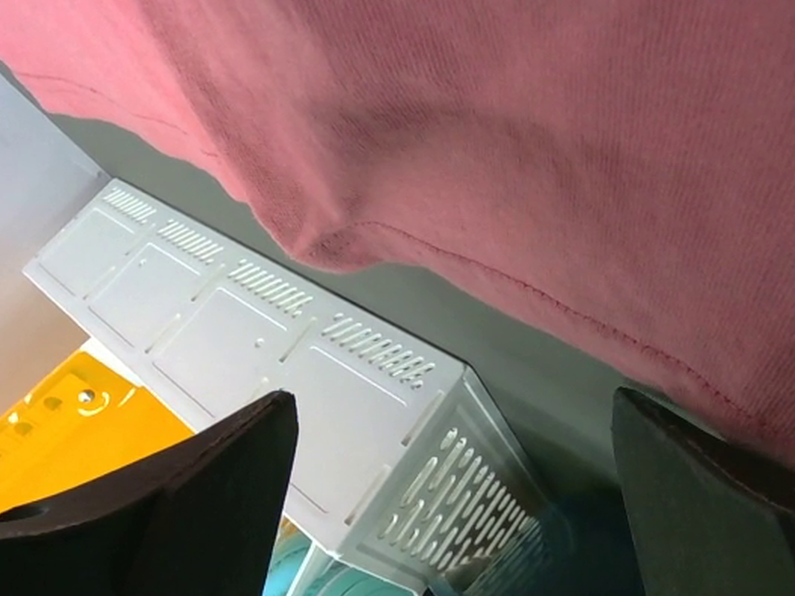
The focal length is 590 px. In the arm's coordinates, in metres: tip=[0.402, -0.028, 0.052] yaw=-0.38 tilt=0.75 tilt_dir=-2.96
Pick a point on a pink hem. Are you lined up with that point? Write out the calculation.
Pink hem: pixel (531, 287)
Spot straight below the gripper: (505, 335)
Offset right in the image ≈ 0.003 m
Offset up in the image ≈ 0.036 m
Image right, in the arm's axes = (cos(yaw), sin(yaw)) = (cos(-0.38), sin(-0.38)) = (0.929, -0.371)
Image up, in the arm's axes = (-sin(yaw), cos(yaw)) = (0.371, 0.929)
Move = offset right * image right + offset up * image up = 0.003 * (0.929, -0.371) + 0.036 * (0.371, 0.929) = (0.016, 0.032) m
New position = tip + move = (0.402, -0.028) + (0.016, 0.032) = (0.418, 0.004) m
Distance to move = sqrt(0.016^2 + 0.032^2) = 0.036 m
Lined up (within 0.02 m)? 0.036 >= 0.02, so no
